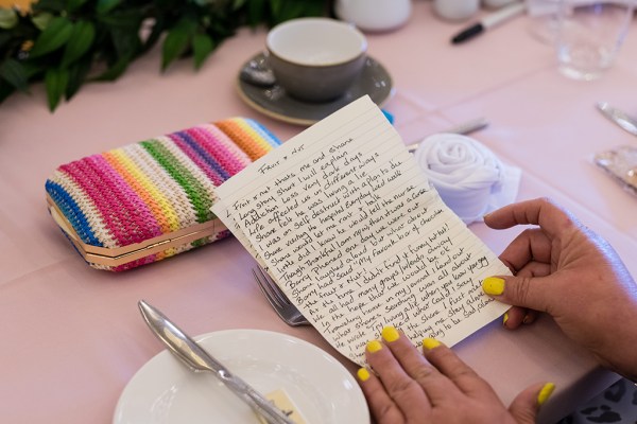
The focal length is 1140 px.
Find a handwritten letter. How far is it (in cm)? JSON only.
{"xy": [361, 235], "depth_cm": 83.2}
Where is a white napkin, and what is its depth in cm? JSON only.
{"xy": [467, 175], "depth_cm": 89.3}
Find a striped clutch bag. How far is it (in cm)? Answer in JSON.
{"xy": [152, 192], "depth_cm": 86.4}
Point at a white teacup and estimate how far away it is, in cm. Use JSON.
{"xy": [315, 57], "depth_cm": 107.5}
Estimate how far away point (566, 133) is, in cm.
103.7
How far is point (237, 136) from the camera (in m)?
0.93
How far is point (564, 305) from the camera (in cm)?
79.4
